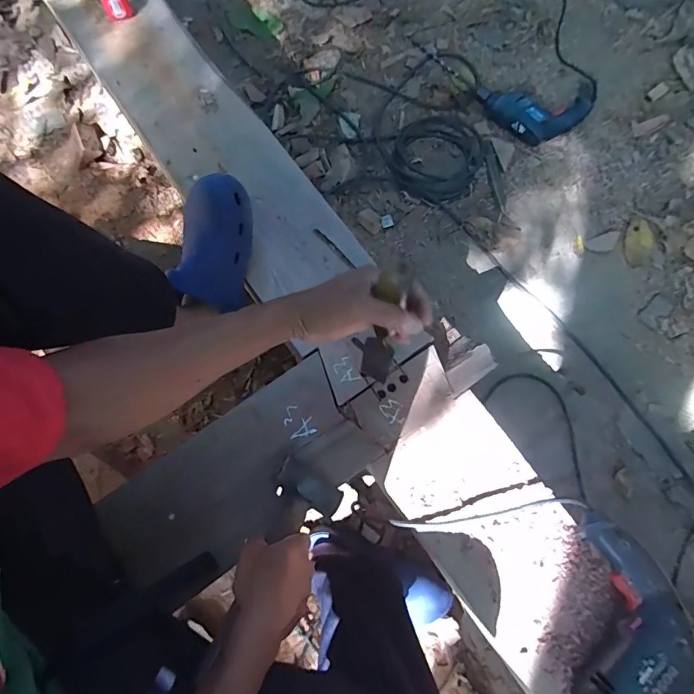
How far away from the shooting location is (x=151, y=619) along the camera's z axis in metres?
0.40

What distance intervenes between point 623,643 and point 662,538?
1.352ft

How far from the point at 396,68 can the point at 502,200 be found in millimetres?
427

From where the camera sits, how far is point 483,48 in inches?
42.50

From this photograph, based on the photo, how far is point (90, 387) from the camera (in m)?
0.35

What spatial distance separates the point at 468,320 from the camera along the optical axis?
859mm

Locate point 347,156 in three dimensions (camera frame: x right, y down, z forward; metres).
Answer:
(0.001, -0.429, 0.986)

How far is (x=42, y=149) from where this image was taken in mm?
1035

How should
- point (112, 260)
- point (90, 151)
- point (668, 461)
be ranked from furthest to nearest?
point (90, 151), point (668, 461), point (112, 260)

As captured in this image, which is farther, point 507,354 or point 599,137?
point 599,137

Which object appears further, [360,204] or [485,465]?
[360,204]

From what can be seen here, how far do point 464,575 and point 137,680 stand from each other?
36.9 cm

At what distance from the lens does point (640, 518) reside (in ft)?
2.62

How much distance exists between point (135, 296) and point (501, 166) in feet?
2.76

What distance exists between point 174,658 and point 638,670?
18.68 inches

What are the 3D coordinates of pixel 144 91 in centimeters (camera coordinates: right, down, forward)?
(-33.3, -41.9, 71.5)

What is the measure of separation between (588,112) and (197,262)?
95.9 centimetres

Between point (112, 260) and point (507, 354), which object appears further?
point (507, 354)

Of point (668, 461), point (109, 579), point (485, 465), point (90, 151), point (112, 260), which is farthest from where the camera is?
point (90, 151)

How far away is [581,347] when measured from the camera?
90.2 cm

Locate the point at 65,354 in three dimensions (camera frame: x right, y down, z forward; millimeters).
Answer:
(-231, 6, 359)

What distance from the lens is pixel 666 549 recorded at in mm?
793

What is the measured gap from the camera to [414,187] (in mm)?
976
